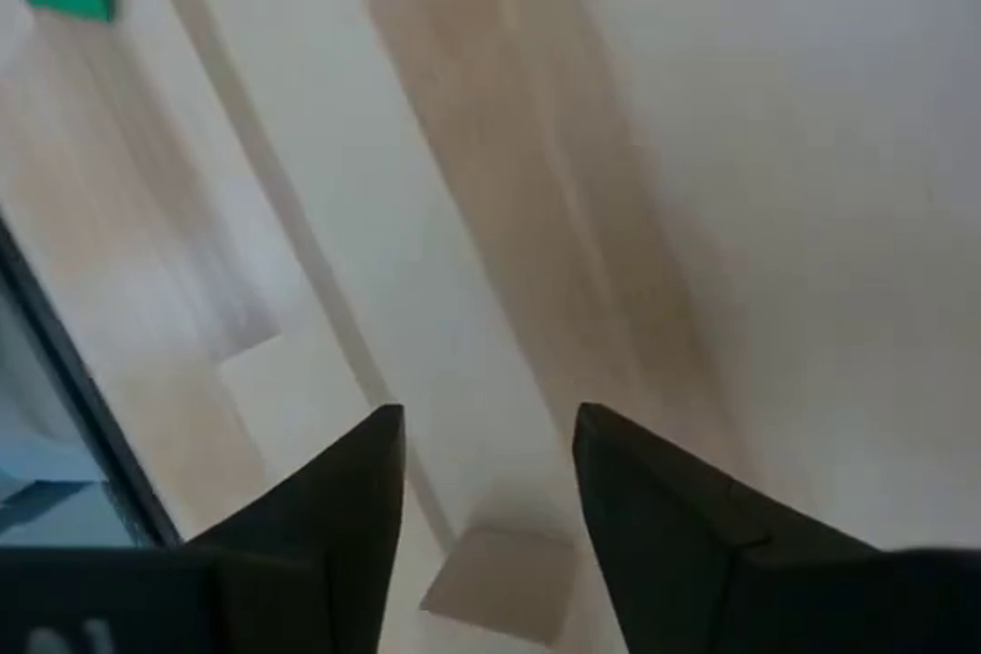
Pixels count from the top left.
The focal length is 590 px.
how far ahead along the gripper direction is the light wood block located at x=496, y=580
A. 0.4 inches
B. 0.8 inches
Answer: A
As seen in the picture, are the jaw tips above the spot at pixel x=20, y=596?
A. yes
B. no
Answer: A
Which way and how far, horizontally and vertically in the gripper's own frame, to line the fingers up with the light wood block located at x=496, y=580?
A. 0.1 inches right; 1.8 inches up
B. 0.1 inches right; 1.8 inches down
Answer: B
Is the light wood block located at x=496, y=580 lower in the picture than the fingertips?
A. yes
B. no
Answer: A
